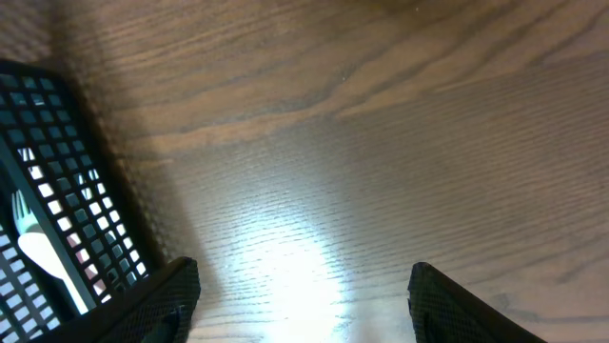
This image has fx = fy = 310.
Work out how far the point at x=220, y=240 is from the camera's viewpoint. 272 mm
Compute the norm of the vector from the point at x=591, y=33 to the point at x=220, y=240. 321 mm
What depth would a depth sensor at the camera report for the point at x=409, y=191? 249 mm
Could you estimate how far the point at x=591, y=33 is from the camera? 214 mm
